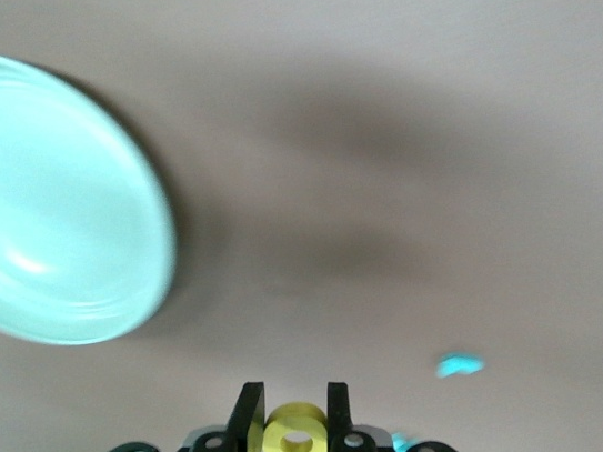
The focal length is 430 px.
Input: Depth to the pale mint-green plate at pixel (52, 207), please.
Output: Seen from the camera, the pale mint-green plate at pixel (52, 207) lies at a depth of 30.0 cm.
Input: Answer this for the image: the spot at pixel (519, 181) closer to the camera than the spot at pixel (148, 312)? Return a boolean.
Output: True
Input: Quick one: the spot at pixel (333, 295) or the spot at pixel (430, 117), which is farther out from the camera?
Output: Comparing the spot at pixel (430, 117) with the spot at pixel (333, 295), the object at greater depth is the spot at pixel (333, 295).
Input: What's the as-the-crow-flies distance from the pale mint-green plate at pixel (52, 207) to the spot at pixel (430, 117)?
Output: distance from the pale mint-green plate at pixel (52, 207) to the spot at pixel (430, 117) is roughly 25.4 cm
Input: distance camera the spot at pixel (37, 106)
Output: Relative to the camera, the spot at pixel (37, 106) sits at a depth of 26.9 cm.
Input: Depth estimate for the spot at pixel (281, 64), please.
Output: The depth of the spot at pixel (281, 64) is 24.5 cm.
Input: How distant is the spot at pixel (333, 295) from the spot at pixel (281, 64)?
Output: The real-world distance between the spot at pixel (281, 64) and the spot at pixel (333, 295) is approximately 15.6 cm.
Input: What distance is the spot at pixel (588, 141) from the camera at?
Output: The camera's distance to the spot at pixel (588, 141) comes out to 23.7 cm.
